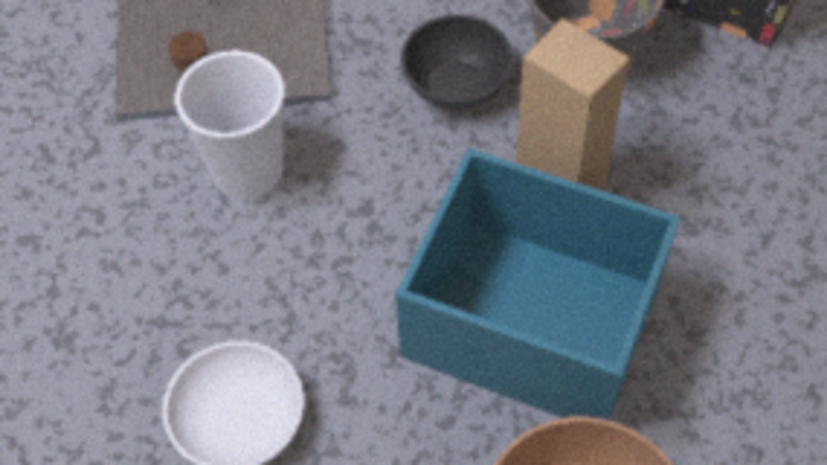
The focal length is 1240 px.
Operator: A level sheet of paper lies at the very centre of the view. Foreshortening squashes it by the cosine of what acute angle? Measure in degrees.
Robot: Around 32 deg
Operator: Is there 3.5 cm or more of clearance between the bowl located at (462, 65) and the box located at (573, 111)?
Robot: Yes
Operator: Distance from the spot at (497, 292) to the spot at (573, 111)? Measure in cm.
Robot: Around 14.5 cm
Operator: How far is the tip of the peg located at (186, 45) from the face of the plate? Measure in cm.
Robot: Around 1.5 cm
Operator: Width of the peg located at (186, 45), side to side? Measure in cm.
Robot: Around 3.0 cm
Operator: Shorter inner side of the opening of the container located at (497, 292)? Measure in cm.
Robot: Around 11.3 cm
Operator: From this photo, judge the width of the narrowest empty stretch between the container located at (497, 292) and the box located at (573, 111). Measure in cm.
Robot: Around 2.4 cm
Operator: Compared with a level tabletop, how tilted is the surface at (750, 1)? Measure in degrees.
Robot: Around 90 deg
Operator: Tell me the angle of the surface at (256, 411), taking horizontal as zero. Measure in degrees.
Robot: Around 1 deg
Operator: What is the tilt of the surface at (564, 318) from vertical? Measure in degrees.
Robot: Around 90 deg
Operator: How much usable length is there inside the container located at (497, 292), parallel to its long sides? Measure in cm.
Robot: Around 13.8 cm
